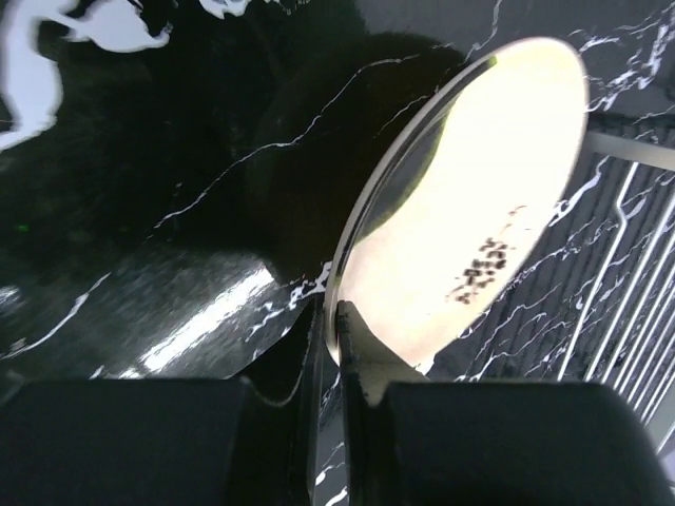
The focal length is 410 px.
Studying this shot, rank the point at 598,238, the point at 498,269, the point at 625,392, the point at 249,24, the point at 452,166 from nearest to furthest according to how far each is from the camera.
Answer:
the point at 625,392, the point at 249,24, the point at 452,166, the point at 498,269, the point at 598,238

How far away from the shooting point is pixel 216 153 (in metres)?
0.135

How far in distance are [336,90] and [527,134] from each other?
9.2 cm

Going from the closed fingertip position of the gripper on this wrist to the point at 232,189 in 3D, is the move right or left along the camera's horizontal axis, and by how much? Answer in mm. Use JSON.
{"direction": "left", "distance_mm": 35}

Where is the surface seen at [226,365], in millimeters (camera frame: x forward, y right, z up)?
(176, -48, -46)

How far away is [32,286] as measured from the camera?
0.126 meters

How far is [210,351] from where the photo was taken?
0.554 ft

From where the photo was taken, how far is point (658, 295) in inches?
15.29

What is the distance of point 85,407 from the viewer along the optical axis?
3.2 centimetres

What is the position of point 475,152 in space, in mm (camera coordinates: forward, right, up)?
(184, 61, 47)

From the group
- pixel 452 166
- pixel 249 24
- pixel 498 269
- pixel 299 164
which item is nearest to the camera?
pixel 249 24

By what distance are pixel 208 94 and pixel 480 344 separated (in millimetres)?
222

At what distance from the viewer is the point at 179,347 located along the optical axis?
6.34 inches

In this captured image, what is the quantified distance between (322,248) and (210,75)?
0.078m

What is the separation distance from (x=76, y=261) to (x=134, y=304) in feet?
0.079

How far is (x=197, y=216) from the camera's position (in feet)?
0.464

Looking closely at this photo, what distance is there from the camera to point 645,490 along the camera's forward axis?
2.9 cm

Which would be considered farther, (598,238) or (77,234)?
(598,238)

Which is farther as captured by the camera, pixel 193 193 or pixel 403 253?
pixel 403 253

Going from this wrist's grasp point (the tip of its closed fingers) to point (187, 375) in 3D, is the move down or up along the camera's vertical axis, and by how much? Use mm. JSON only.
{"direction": "down", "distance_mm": 30}

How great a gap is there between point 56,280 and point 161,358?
0.049m

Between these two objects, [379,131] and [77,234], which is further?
[379,131]

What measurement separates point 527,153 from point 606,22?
7.7cm

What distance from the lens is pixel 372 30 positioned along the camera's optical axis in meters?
0.142

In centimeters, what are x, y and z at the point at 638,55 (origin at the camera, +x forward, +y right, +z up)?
(21.7, 16.0, 10.8)

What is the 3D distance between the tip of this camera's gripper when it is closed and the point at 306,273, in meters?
0.031

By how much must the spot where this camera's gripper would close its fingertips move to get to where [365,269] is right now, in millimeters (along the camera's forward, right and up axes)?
(25, 13, 14)
